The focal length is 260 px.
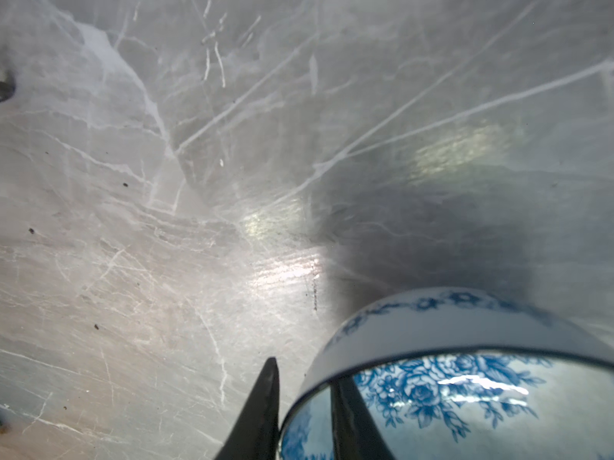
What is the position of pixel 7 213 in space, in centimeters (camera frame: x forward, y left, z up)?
(14.4, 17.0, 0.9)

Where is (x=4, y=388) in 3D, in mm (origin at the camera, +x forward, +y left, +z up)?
(248, 290, -142)

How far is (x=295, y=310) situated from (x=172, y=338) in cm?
9.0

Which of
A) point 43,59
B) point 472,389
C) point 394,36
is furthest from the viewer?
point 472,389

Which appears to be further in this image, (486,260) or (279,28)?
(486,260)

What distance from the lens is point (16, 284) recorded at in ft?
0.563

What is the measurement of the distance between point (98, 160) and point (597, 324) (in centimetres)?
23.1

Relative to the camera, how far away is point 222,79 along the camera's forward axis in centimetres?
9.4

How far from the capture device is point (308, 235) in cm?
11.7

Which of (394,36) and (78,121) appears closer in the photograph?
(394,36)

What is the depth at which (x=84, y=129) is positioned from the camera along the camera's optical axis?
4.44 inches

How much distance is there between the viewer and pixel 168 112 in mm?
103

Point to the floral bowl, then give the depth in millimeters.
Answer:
(463, 382), 123 millimeters

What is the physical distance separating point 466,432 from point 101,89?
0.718ft

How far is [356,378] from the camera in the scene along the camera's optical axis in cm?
12.2

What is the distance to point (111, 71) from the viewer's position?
100 mm

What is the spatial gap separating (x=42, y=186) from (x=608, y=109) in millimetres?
236

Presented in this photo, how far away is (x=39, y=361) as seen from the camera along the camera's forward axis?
213mm
